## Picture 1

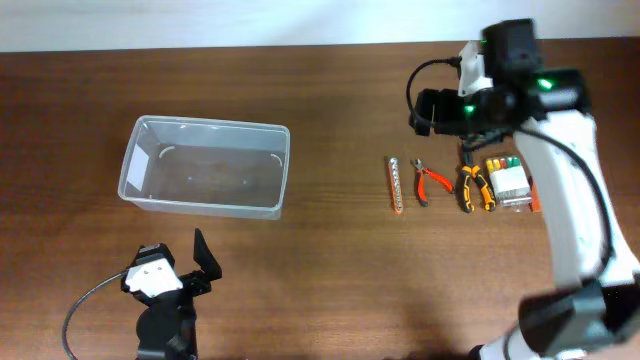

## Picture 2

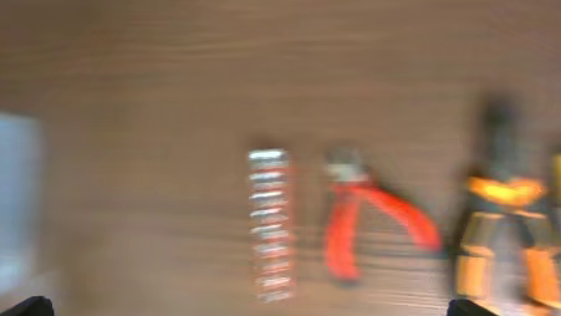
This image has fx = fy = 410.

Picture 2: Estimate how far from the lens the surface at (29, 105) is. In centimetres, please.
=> 36.5 centimetres
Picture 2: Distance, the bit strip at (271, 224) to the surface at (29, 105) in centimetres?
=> 25.7 centimetres
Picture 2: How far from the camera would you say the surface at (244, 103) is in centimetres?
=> 33.0 centimetres
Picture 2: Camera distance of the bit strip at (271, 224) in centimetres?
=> 32.9 centimetres
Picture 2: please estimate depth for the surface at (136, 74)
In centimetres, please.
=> 34.6 centimetres
